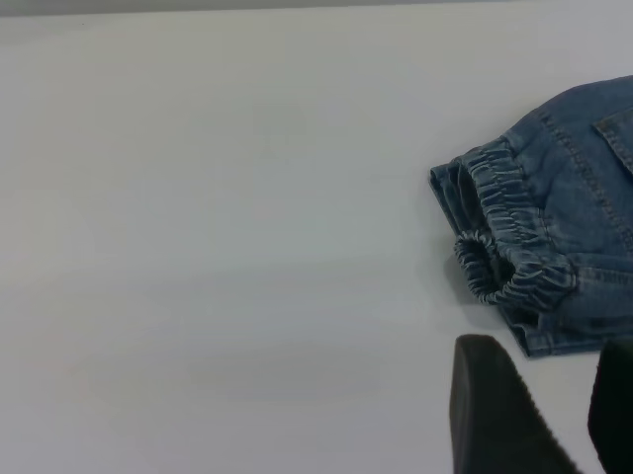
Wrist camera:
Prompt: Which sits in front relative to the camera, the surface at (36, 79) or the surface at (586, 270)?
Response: the surface at (586, 270)

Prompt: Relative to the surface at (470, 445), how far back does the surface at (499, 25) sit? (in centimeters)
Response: 59 centimeters

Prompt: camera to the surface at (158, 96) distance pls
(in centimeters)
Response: 60 centimeters

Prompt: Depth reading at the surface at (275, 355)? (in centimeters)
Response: 45 centimeters

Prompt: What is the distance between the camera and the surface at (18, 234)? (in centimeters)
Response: 50 centimeters

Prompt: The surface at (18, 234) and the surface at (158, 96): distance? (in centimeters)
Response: 19 centimeters

